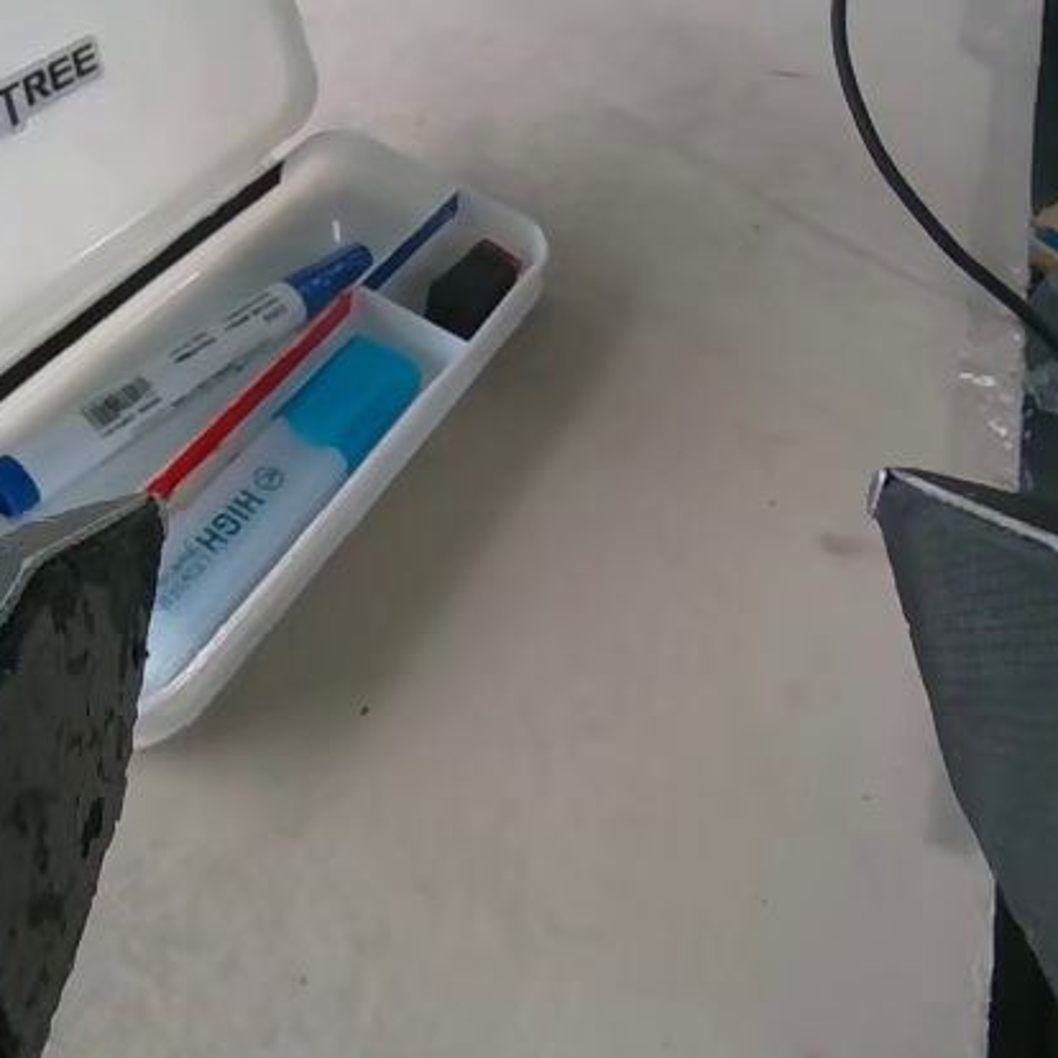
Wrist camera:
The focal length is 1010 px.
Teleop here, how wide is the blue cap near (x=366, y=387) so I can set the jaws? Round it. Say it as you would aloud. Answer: two centimetres
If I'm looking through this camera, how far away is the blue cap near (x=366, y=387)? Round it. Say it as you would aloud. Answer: twenty-five centimetres
